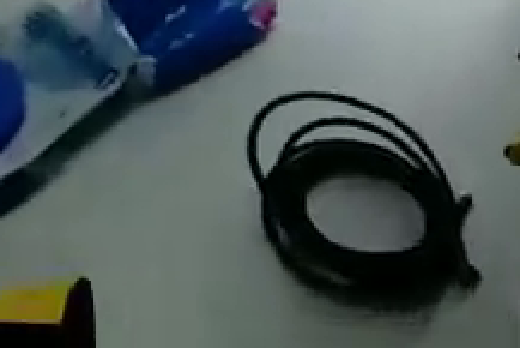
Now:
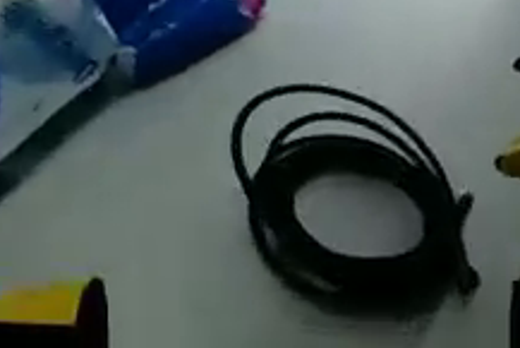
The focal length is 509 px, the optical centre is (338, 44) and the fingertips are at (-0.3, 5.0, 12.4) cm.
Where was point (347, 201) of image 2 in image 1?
[355, 201]
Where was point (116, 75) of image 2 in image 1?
[136, 83]
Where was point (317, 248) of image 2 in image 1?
[327, 244]
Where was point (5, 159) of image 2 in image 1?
[34, 161]
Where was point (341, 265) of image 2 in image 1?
[350, 259]
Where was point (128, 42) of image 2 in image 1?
[148, 51]
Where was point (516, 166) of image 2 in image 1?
out of view
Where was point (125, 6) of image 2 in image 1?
[144, 17]
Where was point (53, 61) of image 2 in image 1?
[77, 69]
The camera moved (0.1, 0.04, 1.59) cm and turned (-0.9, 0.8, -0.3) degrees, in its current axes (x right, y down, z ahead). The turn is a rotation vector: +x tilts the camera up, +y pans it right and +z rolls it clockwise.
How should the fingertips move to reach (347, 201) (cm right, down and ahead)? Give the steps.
Match in image 1: (355, 201)
Lens distortion: small
Without the rotation = (355, 201) rotated by (0.9, -0.8, 0.3) degrees = (347, 192)
Parallax in y = 192 − 201 = -9 px, too small to triangulate
Estimated depth ≈ 25.3 cm
Right of the camera ≈ 0.4 cm
Down from the camera ≈ 8.1 cm
Offset = (right, down, depth) − fingertips = (0.4, 8.1, 25.3) − (-0.3, 5.0, 12.4) = (0.7, 3.1, 12.9) cm
Is that point where the fingertips would close? no
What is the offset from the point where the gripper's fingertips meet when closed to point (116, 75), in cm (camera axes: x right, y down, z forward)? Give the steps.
Match in image 1: (136, 83)
Lens distortion: too large to triangulate
Estimated depth ≈ 28.1 cm
Right of the camera ≈ -13.2 cm
Down from the camera ≈ 1.9 cm
Offset = (right, down, depth) − fingertips = (-13.2, 1.9, 28.1) − (-0.3, 5.0, 12.4) = (-12.9, -3.1, 15.7) cm
Is that point where the fingertips would close? no
